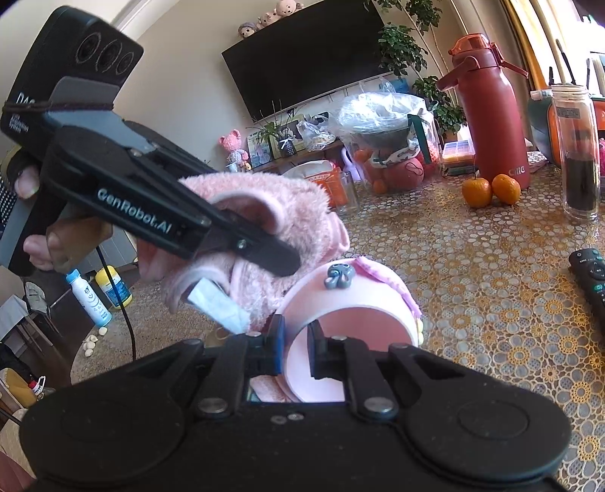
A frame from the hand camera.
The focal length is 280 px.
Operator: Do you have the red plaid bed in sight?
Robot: No
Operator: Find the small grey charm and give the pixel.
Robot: (338, 276)
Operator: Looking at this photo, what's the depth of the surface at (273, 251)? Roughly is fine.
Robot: 14 centimetres
